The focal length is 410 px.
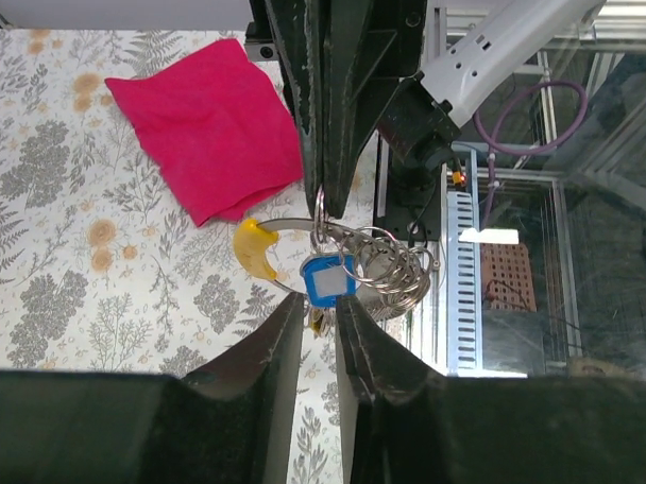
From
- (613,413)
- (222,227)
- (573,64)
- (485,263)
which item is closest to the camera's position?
(613,413)

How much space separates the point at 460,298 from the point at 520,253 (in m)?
0.100

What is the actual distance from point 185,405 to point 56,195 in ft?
2.219

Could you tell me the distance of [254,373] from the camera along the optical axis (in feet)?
0.253

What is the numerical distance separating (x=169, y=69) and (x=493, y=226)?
0.537m

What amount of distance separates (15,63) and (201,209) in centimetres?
47.7

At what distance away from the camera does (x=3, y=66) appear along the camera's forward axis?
70.5 centimetres

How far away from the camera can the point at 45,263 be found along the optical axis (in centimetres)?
55.3

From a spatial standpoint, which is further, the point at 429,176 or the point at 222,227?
the point at 222,227

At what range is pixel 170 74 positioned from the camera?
64.3 centimetres

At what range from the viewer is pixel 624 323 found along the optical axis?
0.470 meters

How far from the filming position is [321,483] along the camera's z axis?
0.428m

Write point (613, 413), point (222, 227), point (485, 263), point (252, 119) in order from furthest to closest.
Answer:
point (252, 119) → point (222, 227) → point (485, 263) → point (613, 413)

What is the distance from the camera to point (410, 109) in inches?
16.88

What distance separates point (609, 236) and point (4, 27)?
110.1 centimetres

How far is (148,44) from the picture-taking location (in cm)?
69.8

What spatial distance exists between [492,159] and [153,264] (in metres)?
0.472

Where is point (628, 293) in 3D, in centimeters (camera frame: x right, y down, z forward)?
(37.6, 6.3, 49.8)

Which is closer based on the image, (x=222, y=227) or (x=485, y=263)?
(x=485, y=263)

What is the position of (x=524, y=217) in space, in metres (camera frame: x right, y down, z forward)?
(0.261, -0.032, 0.530)

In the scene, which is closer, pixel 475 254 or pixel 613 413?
pixel 613 413

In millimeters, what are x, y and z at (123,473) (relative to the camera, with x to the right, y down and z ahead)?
(-14, 16, 29)

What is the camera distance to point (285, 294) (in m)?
0.511
